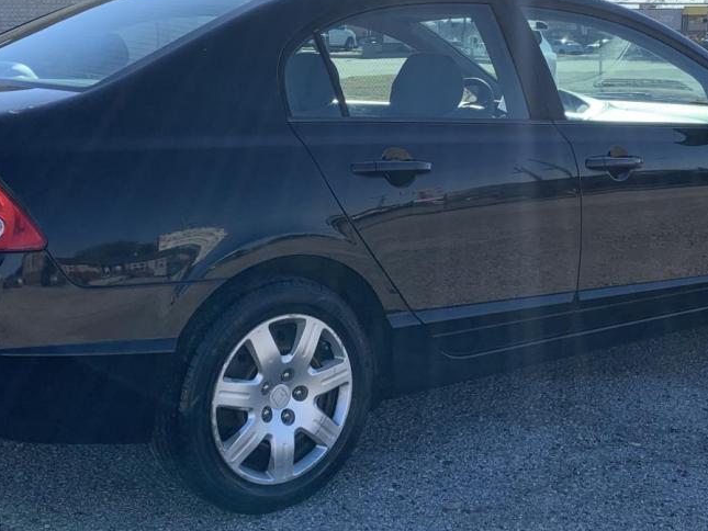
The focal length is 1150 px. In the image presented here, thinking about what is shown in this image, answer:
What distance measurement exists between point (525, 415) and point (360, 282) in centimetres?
115

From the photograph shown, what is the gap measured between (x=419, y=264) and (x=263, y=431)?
738 millimetres

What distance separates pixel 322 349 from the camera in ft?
11.6

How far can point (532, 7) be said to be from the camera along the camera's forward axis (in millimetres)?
4157

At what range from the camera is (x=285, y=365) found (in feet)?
11.3

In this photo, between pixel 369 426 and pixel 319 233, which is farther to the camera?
pixel 369 426

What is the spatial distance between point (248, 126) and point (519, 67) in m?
1.19

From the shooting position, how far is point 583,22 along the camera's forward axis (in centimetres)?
435

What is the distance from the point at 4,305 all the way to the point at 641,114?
2.62m

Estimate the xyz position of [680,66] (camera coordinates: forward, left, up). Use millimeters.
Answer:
(4682, -1339, 819)

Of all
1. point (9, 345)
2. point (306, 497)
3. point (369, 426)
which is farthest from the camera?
point (369, 426)

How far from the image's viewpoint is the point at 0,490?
367 centimetres

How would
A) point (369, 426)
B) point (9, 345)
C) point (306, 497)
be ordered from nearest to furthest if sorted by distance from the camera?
point (9, 345) → point (306, 497) → point (369, 426)

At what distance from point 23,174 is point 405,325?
4.37 ft

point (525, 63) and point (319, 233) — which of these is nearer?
point (319, 233)

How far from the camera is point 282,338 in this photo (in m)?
3.45

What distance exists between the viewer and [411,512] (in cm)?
354

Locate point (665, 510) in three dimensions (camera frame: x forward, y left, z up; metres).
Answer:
(3.56, -0.97, -0.76)

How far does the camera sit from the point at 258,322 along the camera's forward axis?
333 cm

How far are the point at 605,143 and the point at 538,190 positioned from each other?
414mm

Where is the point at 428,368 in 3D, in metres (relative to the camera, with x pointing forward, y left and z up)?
(3.83, -0.25, -0.34)

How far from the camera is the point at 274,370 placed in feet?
11.2
